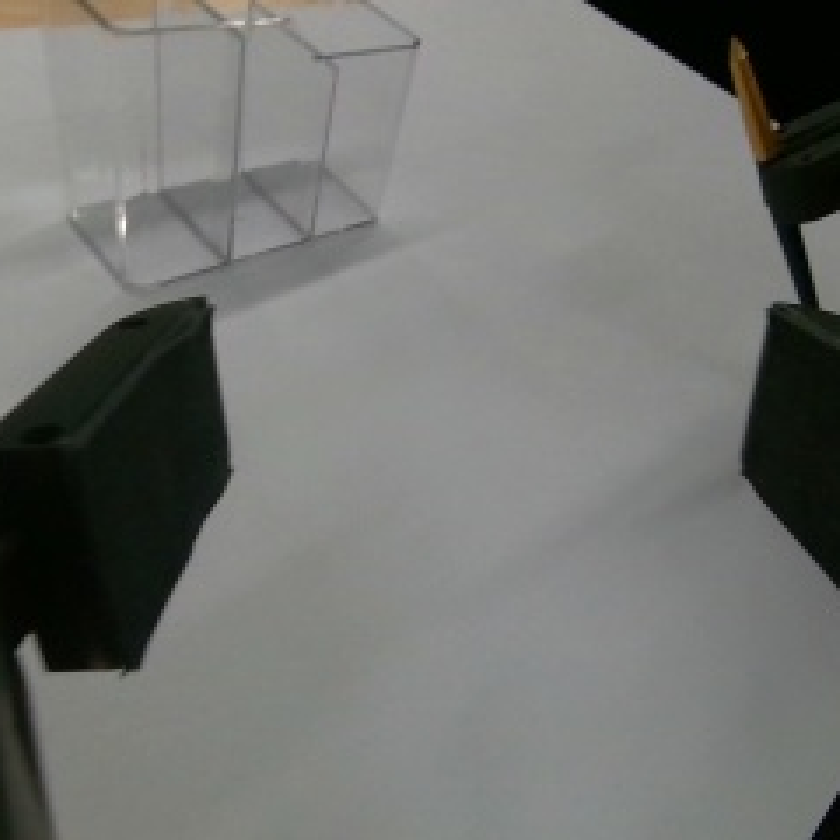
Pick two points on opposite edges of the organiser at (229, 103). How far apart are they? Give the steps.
Real size ≈ 13.0 cm
Edges: (61, 143), (393, 143)
Size in the image = 393 - 61 = 332 px
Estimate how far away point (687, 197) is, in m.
0.460
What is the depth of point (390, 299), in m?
0.329
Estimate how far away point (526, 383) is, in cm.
31.5
